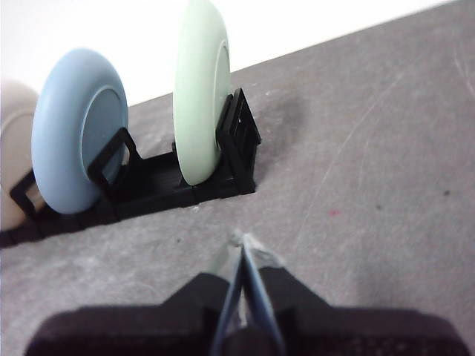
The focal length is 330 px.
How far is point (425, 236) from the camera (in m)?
0.25
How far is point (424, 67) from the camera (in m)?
0.45
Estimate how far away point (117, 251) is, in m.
0.37
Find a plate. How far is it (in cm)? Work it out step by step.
Position in the image: (82, 107)
Endpoints: (46, 202), (104, 58)
Size in the image = sqrt((104 - 46)^2 + (202 - 58)^2) = 155 px
Real size ≈ 17.8 cm
Depth = focal length * real size / size in the image = 330 * 17.8 / 155 = 37.9 cm
